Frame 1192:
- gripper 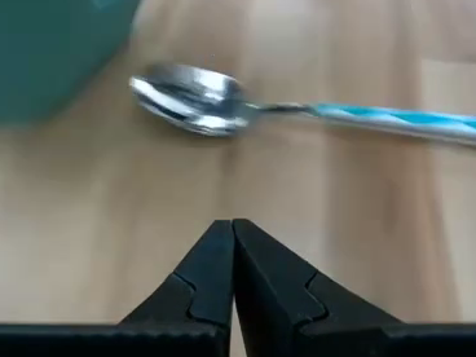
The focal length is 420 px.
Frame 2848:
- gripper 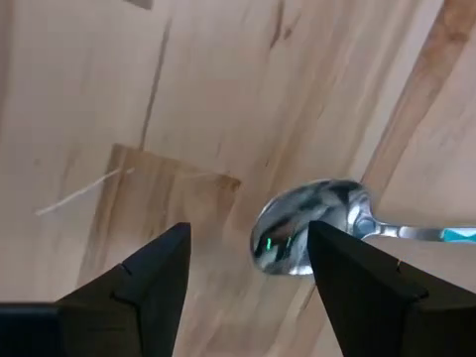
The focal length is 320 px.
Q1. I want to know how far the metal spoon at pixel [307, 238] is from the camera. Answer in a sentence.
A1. The distance between the lens and the metal spoon at pixel [307, 238] is 111 millimetres.

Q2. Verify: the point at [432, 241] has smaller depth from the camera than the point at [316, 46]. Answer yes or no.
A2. no

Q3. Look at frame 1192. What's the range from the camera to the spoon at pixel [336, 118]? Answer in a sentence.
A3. The spoon at pixel [336, 118] lies at roughly 189 millimetres from the camera.

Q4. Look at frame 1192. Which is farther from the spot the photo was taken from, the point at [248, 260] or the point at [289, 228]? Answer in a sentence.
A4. Of the point at [248, 260] and the point at [289, 228], the more distant from the viewpoint is the point at [289, 228].

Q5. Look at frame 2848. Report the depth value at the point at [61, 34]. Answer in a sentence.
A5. In camera coordinates, the point at [61, 34] has a depth of 87 millimetres.

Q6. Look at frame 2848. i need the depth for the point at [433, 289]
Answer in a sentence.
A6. The distance from the camera to the point at [433, 289] is 64 millimetres.

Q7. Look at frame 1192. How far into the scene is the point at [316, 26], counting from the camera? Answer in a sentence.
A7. The camera's distance to the point at [316, 26] comes out to 228 millimetres.

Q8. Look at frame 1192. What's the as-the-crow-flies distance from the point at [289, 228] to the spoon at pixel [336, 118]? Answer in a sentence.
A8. The actual distance between the point at [289, 228] and the spoon at pixel [336, 118] is close to 58 millimetres.

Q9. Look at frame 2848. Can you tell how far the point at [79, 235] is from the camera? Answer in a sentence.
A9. The camera sees the point at [79, 235] at a depth of 103 millimetres.

